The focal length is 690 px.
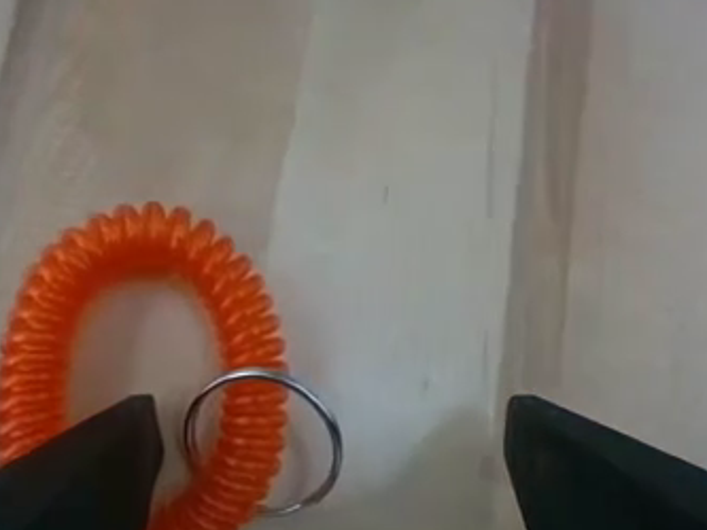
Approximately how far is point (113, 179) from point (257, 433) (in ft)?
0.158

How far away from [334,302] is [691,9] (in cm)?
9.9

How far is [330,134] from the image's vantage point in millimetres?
123

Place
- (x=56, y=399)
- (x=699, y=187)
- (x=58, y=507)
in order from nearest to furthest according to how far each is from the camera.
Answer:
1. (x=58, y=507)
2. (x=56, y=399)
3. (x=699, y=187)

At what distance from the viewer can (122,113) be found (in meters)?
0.114

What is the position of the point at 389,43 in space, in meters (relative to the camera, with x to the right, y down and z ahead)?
(0.006, -0.041, 0.131)

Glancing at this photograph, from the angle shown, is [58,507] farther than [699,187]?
No

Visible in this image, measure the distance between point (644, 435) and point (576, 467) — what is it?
42 millimetres

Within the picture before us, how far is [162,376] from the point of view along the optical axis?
0.105 meters

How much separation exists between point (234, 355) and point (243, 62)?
5.3cm

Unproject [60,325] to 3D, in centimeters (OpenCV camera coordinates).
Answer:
(-4.4, 0.9, 9.9)

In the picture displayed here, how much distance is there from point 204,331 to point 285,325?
0.044 feet

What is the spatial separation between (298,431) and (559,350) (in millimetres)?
48

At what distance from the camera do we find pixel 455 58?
134 millimetres

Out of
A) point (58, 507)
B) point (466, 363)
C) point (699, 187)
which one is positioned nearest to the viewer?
point (58, 507)

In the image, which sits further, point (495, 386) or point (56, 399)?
point (495, 386)

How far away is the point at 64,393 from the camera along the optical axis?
0.325 feet

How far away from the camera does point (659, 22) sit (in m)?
0.148

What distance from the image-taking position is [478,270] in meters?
0.124

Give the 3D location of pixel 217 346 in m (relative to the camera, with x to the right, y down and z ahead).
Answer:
(-0.022, 0.013, 0.107)

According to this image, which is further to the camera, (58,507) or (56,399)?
(56,399)

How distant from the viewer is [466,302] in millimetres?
122

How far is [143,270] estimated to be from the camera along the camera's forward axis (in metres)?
0.107
